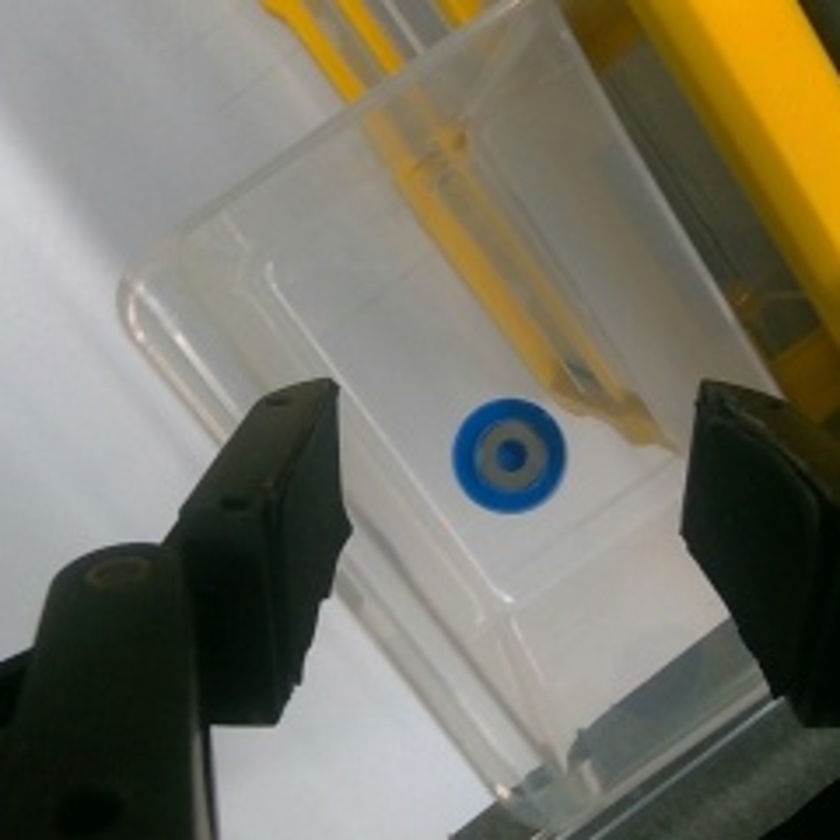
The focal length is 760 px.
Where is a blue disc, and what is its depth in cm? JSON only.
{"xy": [509, 453], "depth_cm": 19.9}
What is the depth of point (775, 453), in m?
0.089
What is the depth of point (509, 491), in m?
0.199
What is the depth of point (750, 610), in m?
0.094
